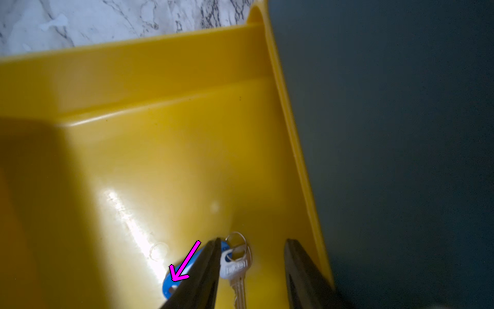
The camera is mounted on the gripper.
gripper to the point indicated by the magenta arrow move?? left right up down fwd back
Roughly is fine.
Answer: 0.05 m to the left, 0.03 m down and 0.00 m forward
